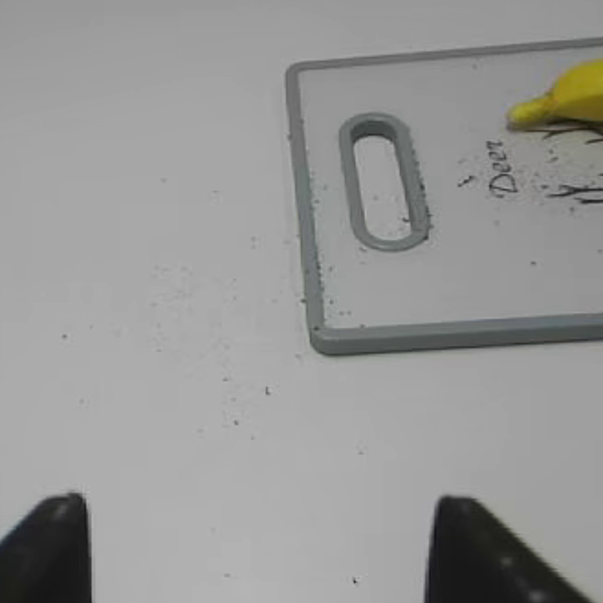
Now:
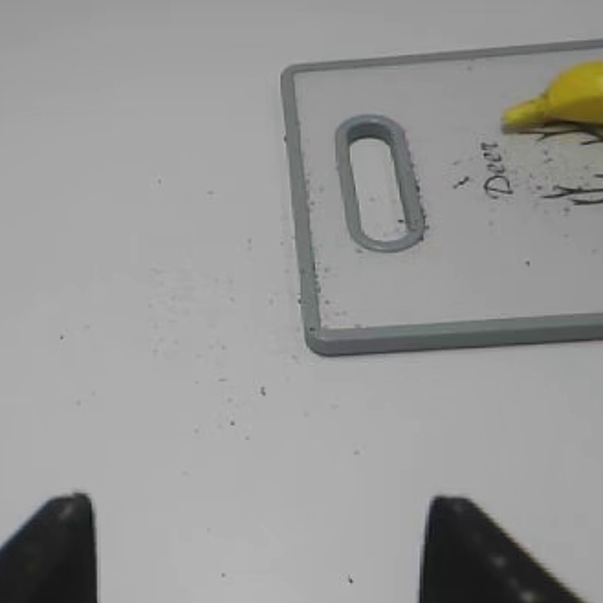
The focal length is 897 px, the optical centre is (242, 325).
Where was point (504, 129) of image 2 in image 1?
[509, 127]
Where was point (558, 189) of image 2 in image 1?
[563, 188]
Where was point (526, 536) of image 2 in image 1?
[532, 537]
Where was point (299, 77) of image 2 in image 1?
[303, 75]
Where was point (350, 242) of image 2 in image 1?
[354, 241]
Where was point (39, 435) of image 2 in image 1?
[41, 434]
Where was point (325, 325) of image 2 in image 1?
[329, 324]
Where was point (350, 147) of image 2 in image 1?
[355, 145]
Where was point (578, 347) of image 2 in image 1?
[583, 347]
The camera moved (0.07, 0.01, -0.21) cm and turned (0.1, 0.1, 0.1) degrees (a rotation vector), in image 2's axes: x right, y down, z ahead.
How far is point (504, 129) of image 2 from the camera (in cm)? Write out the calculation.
In image 1: (509, 127)
Lens distortion: small
With the camera's turn undone = (509, 127) rotated by (-0.1, -0.1, -0.1) degrees = (507, 128)
Disparity in x = 507 - 504 = 3 px, too small to triangulate
Depth ~ 50.9 cm
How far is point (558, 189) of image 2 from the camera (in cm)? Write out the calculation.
In image 1: (563, 188)
Lens distortion: small
With the camera's turn undone = (563, 188) rotated by (-0.1, -0.1, -0.1) degrees = (561, 189)
Disparity in x = 561 - 558 = 3 px, too small to triangulate
Depth ~ 47.4 cm
